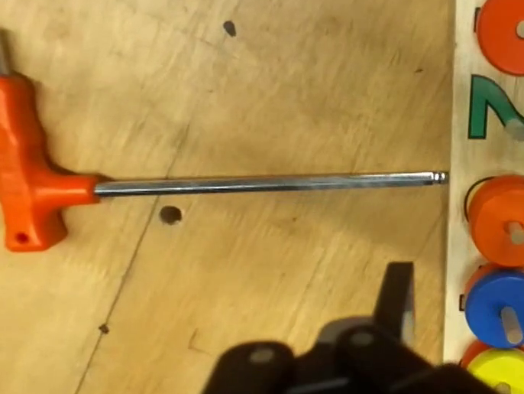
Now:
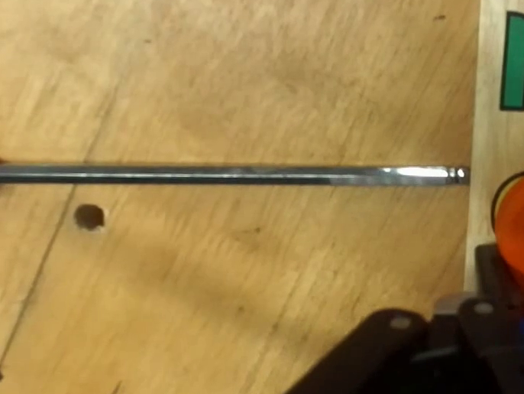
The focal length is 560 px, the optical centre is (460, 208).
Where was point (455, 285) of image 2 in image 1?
[435, 251]
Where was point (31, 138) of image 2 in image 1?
[126, 161]
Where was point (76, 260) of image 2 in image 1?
[161, 246]
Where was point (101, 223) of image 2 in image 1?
[179, 219]
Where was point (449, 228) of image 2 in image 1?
[429, 212]
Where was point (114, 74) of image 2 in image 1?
[186, 115]
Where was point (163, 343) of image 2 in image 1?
[228, 301]
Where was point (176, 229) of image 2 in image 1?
[235, 221]
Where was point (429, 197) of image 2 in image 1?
[415, 192]
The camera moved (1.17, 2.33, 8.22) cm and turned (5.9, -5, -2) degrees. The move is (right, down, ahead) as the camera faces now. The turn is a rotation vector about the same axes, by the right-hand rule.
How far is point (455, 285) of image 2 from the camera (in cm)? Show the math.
Match in image 1: (435, 251)
Lens distortion: small
With the camera's turn undone = (435, 251) rotated by (-5.9, 5, 2) degrees = (481, 310)
Disparity in x = 481 − 455 = 26 px
Pixels from centre = 481 − 460 = 21 px
Depth = (focal length × move right − pixels from centre × move ahead) / disparity = (560 × 1.17 − 21 × 8.22) / 26 = (655.2 − 172.62) / 26 = 482.58 / 26 = 18.6 cm
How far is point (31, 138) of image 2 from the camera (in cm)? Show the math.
Match in image 1: (126, 161)
Lens distortion: small
With the camera's turn undone = (126, 161) rotated by (-5.9, 5, 2) degrees = (191, 209)
Disparity in x = 191 − 31 = 160 px
Pixels from centre = 191 − 460 = -269 px
Depth = (focal length × move right − pixels from centre × move ahead) / disparity = (560 × 1.17 − (-269) × 8.22) / 160 = (655.2 − (-2211.18)) / 160 = 2866.38 / 160 = 17.9 cm
